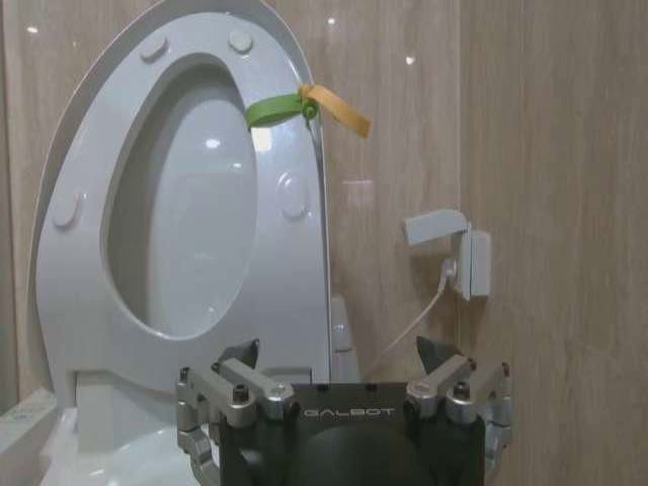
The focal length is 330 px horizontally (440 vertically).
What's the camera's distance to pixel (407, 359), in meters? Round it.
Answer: 0.76
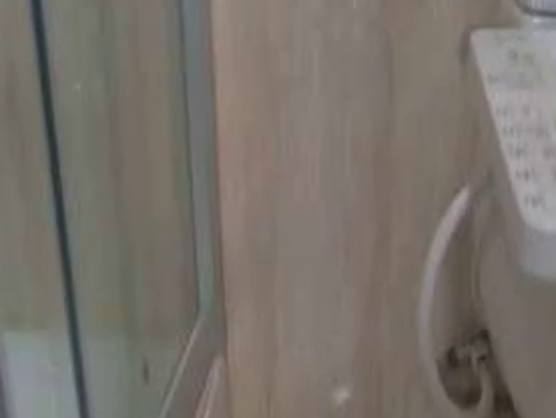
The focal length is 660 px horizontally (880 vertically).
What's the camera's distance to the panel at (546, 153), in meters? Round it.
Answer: 0.44
